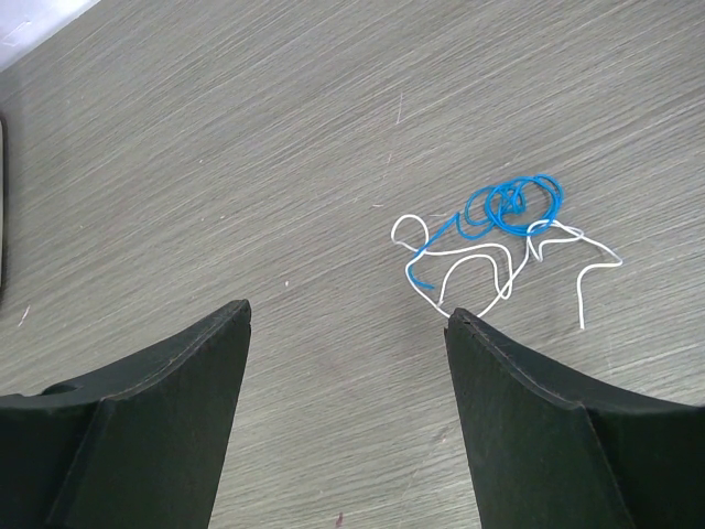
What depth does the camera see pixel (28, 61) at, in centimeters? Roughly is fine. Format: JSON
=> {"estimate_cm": 52}
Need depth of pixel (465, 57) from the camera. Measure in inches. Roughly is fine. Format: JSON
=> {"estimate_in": 13}
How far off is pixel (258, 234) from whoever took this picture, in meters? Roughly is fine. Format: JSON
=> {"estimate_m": 0.36}
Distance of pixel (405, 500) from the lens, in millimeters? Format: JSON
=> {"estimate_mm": 288}
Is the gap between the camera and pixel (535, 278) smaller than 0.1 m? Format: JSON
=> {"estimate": false}
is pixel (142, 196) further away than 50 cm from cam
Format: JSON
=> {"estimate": false}
